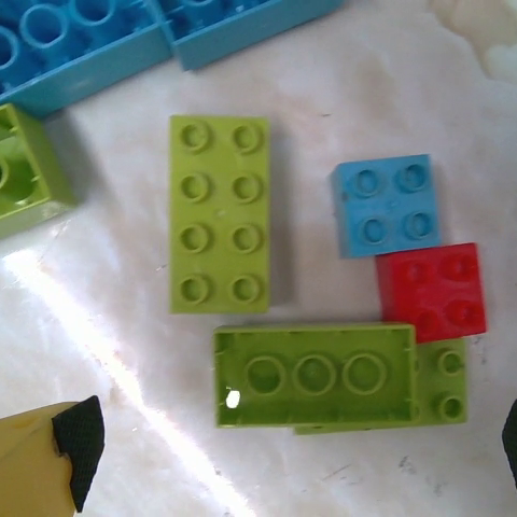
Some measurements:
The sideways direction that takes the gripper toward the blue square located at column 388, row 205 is right.
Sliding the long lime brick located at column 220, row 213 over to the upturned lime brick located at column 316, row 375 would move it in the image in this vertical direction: down.
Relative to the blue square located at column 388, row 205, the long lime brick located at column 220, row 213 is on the left in the image.
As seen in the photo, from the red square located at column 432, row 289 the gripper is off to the left.
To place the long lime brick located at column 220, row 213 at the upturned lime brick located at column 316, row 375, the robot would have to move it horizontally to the right in the image.
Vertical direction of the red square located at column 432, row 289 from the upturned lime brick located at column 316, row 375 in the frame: up
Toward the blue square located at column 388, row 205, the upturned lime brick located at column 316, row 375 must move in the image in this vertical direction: up.
